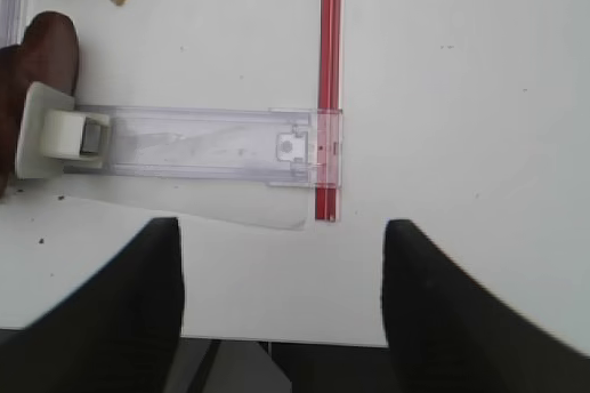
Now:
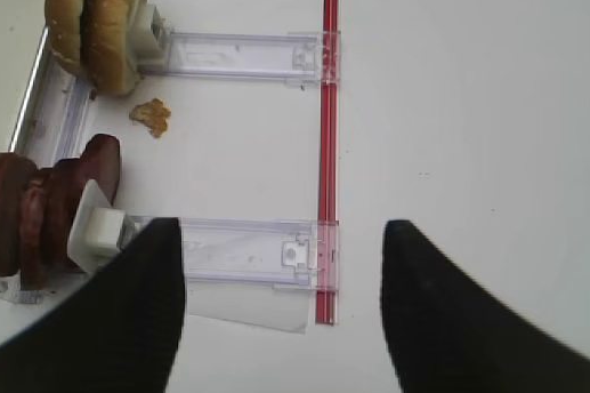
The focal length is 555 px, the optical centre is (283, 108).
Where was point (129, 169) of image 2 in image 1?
[90, 47]
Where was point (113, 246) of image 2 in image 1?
[76, 155]
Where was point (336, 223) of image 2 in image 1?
[339, 112]
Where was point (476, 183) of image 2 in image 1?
[508, 58]
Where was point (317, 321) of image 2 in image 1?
[317, 218]
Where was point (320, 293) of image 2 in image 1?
[320, 189]
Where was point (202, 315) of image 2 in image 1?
[189, 214]
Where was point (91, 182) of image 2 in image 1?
[36, 85]
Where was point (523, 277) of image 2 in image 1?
[551, 167]
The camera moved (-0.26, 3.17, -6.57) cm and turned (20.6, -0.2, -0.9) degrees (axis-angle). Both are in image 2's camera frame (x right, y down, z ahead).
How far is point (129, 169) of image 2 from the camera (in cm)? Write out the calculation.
Same point in image 1: (90, 47)
Lens distortion: small
Corrected for the turn = (90, 47) rotated by (-20.6, 0.2, 0.9) degrees = (87, 247)
Disparity in y = 247 - 169 = 78 px
Pixels from centre = 247 - 108 = 139 px
Depth = (focal length · move down - pixels from centre · move ahead) / disparity = (555 · 3.17 - 139 · (-6.57)) / 78 = (1759.35 - (-913.23)) / 78 = 2672.58 / 78 = 34.3 cm
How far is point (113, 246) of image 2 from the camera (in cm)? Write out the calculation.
Same point in image 1: (76, 155)
Lens distortion: small
Corrected for the turn = (76, 155) rotated by (-20.6, 0.2, 0.9) degrees = (55, 368)
Disparity in y = 368 - 246 = 122 px
Pixels from centre = 368 - 108 = 260 px
Depth = (focal length · move down - pixels from centre · move ahead) / disparity = (555 · 3.17 - 260 · (-6.57)) / 122 = (1759.35 - (-1708.2)) / 122 = 3467.55 / 122 = 28.4 cm
